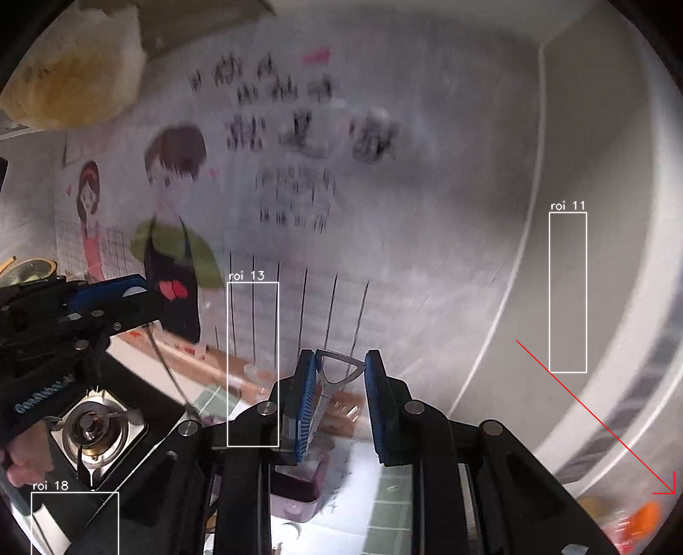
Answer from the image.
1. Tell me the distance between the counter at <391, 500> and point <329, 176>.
approx. 47.9 centimeters
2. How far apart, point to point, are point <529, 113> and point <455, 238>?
approx. 19.7 centimeters
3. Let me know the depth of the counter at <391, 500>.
approx. 31.3 centimeters
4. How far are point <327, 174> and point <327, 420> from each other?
approx. 39.9 centimeters
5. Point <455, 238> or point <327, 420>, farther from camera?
point <327, 420>
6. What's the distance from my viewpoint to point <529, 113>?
approx. 20.0 centimeters
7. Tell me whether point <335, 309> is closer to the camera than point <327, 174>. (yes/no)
no
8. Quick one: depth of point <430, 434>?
approx. 6.3 centimeters
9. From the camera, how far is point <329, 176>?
approx. 29.3 centimeters
